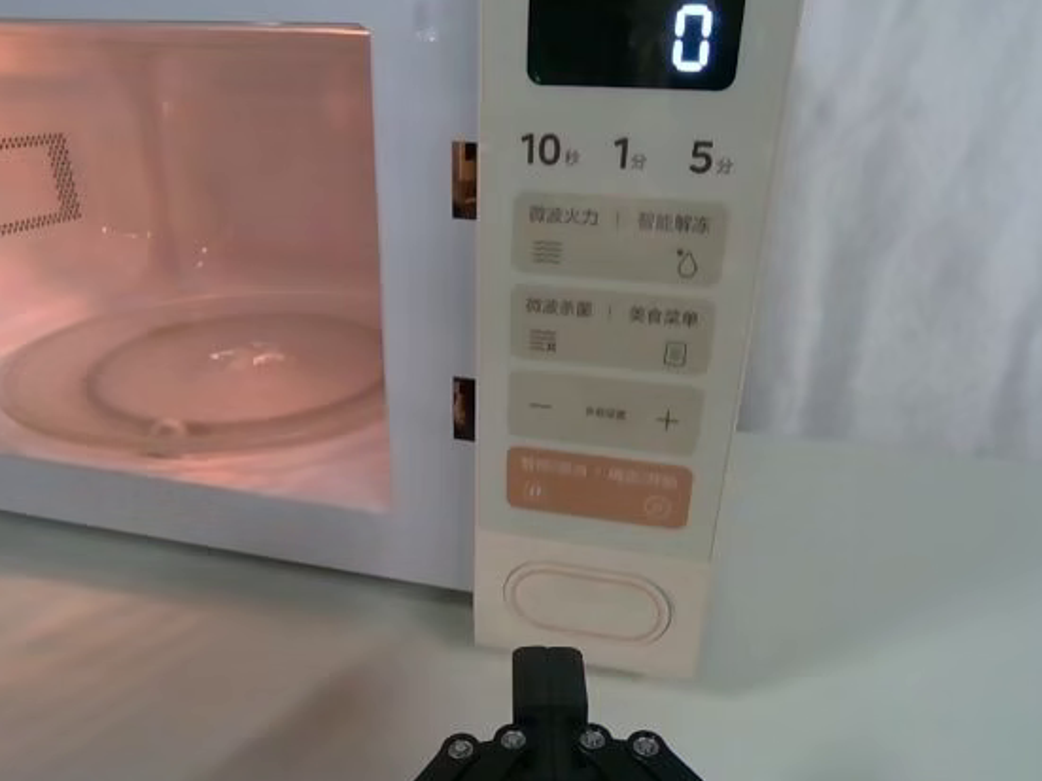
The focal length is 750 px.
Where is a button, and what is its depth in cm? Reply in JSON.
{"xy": [590, 606], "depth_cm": 25.7}
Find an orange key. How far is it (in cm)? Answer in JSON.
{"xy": [600, 481], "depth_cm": 23.5}
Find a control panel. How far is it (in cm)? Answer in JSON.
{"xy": [626, 331], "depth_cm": 21.4}
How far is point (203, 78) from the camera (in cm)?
50.9
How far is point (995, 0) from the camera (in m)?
0.424
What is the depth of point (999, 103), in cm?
44.4
